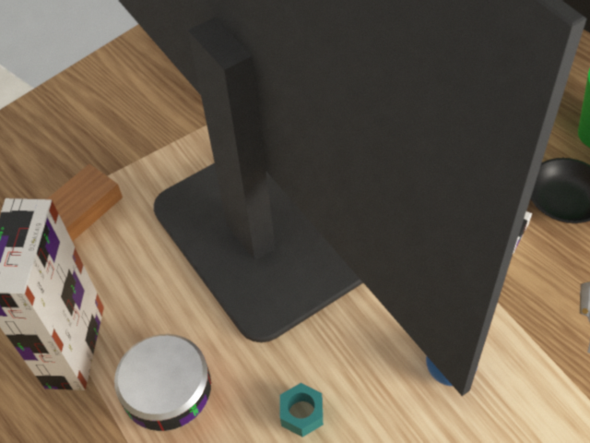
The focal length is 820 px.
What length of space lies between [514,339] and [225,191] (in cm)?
31.4

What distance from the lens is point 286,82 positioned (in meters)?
0.60

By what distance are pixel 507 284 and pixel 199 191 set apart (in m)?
0.34

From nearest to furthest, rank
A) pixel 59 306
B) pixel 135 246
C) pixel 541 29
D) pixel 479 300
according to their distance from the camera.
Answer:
pixel 541 29 → pixel 479 300 → pixel 59 306 → pixel 135 246

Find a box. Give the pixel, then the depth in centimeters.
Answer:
(41,293), 66.7 centimeters

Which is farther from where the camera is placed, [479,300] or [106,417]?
[106,417]

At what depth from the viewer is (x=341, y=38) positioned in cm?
49.3

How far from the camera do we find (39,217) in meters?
0.67

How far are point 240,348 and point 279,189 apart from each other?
0.617 feet

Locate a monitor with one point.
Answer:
(364, 155)

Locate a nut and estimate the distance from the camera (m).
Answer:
(296, 397), 0.754 m

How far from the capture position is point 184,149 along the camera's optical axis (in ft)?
3.11

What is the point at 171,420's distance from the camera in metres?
0.73

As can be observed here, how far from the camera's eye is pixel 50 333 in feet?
2.26

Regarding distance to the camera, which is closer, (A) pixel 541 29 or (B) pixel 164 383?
(A) pixel 541 29

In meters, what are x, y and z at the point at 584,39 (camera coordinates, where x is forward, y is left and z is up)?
(1.021, -0.360, 0.227)

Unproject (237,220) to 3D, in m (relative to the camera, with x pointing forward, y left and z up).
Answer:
(0.822, 0.057, 0.001)

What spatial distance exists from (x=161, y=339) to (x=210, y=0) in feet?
1.03

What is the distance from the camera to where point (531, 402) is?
2.472ft

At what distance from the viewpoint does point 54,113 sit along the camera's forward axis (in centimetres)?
99.0
